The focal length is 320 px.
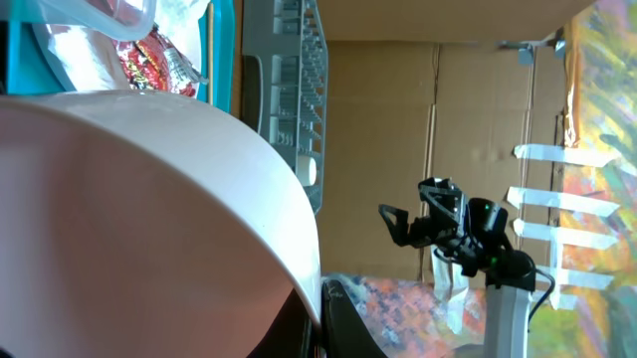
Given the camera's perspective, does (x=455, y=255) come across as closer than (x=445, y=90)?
Yes

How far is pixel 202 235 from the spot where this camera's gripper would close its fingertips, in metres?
0.06

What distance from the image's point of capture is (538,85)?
108.2 cm

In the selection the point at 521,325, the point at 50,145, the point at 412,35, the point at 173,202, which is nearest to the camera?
the point at 50,145

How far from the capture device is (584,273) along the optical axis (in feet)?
3.66

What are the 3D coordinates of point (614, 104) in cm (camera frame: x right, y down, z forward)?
(99.7, -25.5, 108.1)

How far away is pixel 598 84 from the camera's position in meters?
1.08

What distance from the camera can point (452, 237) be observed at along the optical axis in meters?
0.54

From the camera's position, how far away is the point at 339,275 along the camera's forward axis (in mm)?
1126

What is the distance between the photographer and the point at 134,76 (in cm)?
22.7

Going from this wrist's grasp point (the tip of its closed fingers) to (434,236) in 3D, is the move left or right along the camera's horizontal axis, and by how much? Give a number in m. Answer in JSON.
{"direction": "right", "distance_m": 0.199}

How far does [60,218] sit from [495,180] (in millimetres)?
1209

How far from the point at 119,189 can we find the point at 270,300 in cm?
7.3

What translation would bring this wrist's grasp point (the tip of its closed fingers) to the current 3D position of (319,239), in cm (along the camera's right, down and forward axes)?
(0.2, 17.0, 102.3)

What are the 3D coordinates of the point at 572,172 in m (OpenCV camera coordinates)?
(0.869, -0.026, 1.098)

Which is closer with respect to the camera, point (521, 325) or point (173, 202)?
point (173, 202)

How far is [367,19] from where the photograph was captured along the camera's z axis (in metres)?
0.91

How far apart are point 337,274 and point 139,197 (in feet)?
3.47

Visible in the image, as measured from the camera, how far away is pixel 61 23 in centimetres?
18.4

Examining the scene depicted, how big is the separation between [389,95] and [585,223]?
0.81m

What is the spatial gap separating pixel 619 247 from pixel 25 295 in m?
1.53

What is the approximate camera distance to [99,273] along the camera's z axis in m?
0.13

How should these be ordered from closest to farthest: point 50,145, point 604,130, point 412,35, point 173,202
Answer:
point 50,145 → point 173,202 → point 412,35 → point 604,130

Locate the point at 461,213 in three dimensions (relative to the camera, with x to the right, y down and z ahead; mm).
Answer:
(229, 54, 520)

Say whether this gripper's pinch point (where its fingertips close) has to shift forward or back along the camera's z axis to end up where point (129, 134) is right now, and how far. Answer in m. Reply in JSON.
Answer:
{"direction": "back", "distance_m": 0.032}

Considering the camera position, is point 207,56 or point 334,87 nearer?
point 207,56

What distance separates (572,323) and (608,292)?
0.16 m
